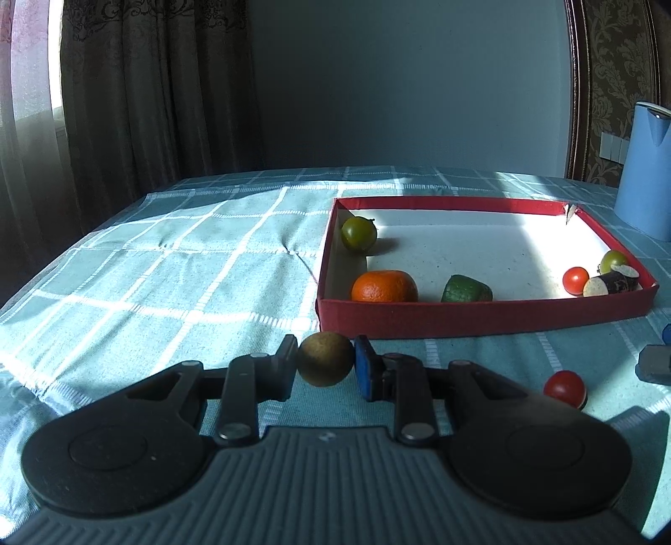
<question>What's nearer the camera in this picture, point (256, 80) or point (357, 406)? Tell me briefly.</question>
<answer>Closer: point (357, 406)</answer>
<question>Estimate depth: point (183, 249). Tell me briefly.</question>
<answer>33.6 centimeters.</answer>
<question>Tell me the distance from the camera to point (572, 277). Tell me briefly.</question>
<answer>About 21.3 centimeters from the camera.</answer>
